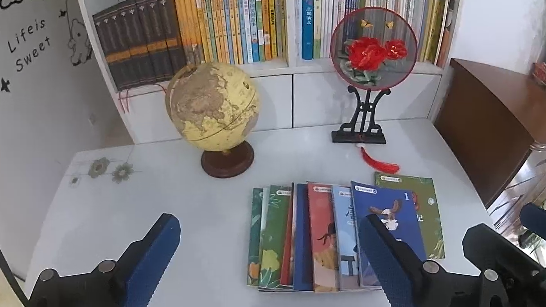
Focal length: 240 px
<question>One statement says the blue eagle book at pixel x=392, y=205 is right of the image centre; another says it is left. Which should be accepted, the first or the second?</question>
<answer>The first</answer>
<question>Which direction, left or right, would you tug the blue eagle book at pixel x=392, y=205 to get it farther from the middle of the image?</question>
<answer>Right</answer>
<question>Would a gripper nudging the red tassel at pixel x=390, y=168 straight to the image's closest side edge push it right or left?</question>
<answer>Right</answer>
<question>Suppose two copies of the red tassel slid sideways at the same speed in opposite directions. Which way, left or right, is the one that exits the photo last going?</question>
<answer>Left</answer>
